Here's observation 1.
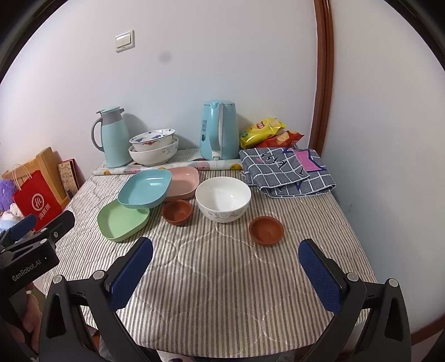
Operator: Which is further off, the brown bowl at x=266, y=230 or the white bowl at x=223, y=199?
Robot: The white bowl.
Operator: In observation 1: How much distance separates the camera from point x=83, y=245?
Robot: 0.305 m.
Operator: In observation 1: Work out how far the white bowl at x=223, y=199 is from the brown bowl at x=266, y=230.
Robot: 0.131 m.
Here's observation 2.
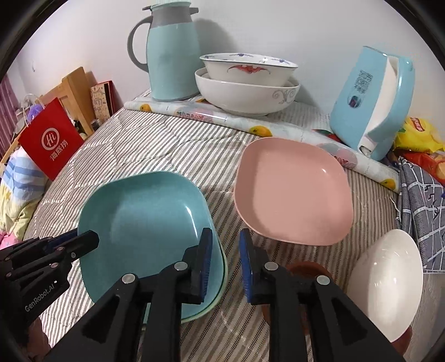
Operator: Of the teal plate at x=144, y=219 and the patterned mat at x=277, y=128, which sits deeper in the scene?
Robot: The patterned mat.
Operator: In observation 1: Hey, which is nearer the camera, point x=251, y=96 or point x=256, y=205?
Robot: Point x=256, y=205.
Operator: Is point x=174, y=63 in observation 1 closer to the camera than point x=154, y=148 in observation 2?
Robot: No.
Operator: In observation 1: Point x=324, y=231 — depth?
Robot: 0.355 m.
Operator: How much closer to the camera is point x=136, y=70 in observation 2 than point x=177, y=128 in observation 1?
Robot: 0.235 m.
